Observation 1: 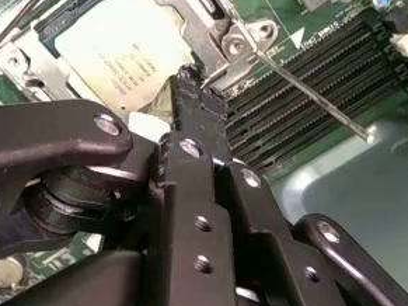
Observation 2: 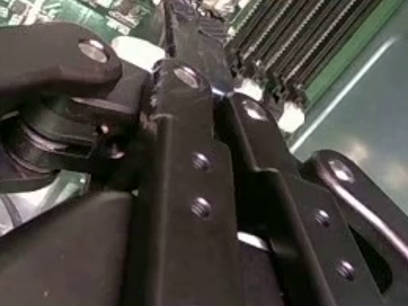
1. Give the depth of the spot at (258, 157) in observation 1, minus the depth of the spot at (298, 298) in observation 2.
6.1 inches
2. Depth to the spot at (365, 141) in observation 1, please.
approx. 9.7 inches
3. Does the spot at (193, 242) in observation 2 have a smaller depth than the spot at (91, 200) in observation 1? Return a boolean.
true
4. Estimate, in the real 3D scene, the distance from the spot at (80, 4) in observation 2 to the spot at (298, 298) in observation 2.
approx. 6.6 inches
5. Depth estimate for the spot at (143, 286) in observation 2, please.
approx. 2.8 inches
